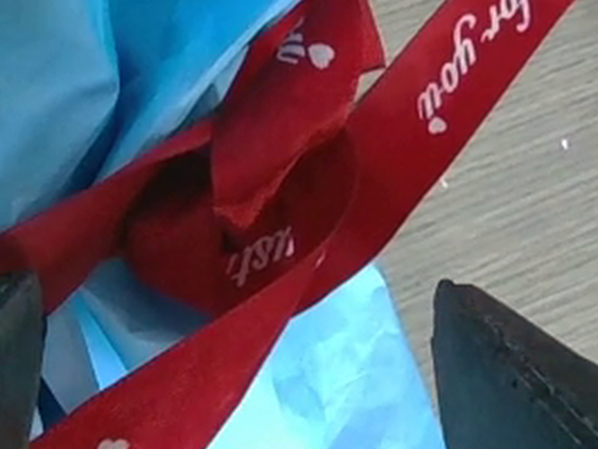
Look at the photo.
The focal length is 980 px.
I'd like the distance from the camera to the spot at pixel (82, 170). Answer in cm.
15.3 cm
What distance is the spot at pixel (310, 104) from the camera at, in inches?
5.9 in
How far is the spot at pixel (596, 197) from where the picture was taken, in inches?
10.4 in
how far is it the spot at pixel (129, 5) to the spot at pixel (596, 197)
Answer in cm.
15.7 cm
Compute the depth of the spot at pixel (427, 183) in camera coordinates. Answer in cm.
24.2 cm
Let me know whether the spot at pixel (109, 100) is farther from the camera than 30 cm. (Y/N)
N
